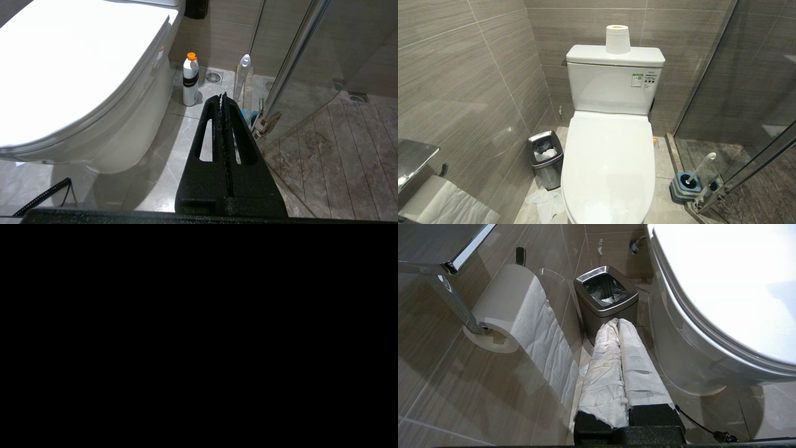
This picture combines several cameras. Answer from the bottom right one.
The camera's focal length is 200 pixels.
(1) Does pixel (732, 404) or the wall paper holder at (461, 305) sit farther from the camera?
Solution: pixel (732, 404)
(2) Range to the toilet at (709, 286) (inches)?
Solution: 17.1
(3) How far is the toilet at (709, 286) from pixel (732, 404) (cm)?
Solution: 48.7
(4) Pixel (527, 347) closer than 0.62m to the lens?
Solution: Yes.
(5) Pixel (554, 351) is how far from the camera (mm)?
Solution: 341
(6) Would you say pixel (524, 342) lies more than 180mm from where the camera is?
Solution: Yes.
